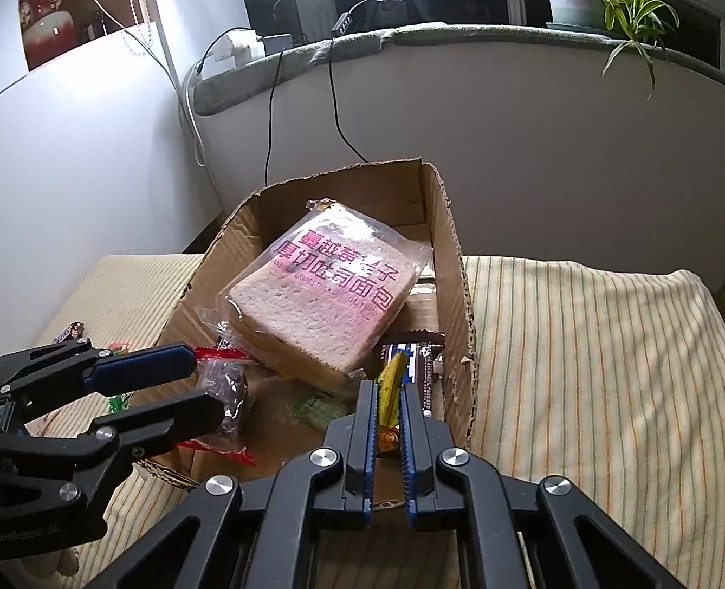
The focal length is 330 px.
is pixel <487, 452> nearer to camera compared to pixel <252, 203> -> yes
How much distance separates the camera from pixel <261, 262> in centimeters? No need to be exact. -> 19
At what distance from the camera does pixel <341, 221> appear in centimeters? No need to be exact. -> 21
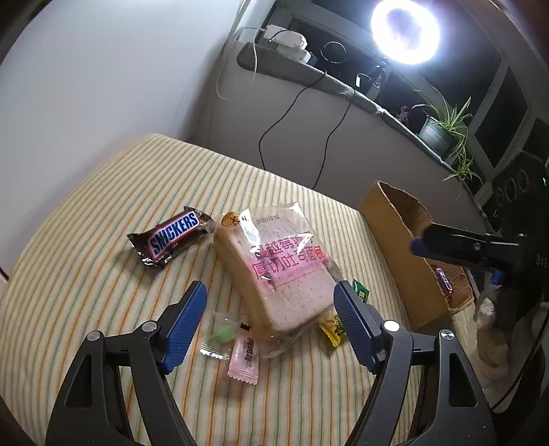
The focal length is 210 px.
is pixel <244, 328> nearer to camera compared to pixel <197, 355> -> no
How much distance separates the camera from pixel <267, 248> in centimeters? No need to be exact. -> 17
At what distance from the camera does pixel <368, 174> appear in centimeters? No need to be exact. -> 63
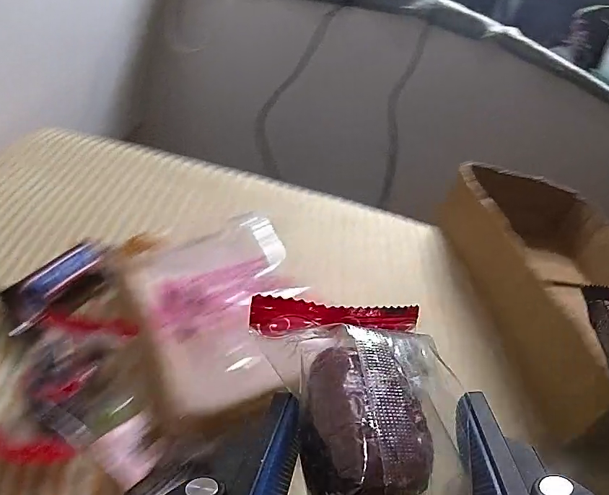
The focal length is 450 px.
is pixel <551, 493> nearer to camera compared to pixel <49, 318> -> yes
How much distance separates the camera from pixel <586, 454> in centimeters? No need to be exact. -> 22
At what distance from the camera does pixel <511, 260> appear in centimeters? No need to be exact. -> 29
